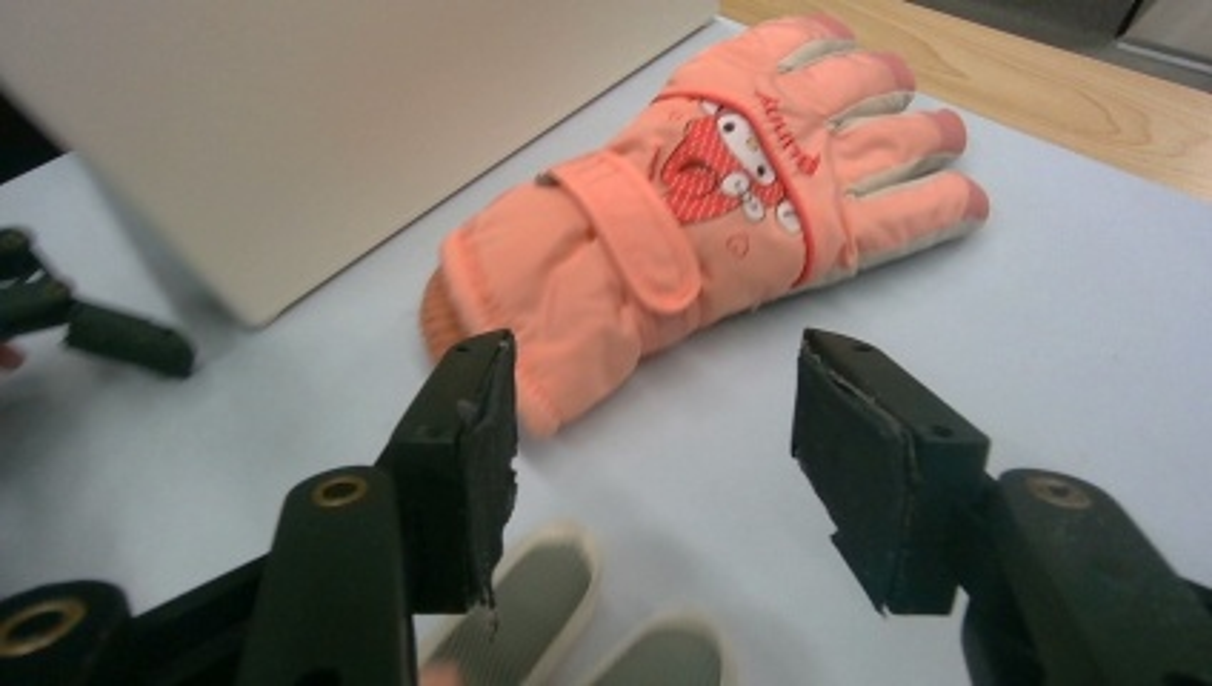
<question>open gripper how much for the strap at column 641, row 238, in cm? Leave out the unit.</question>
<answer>2.2</answer>
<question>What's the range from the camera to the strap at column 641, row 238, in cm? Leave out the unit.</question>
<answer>19.1</answer>
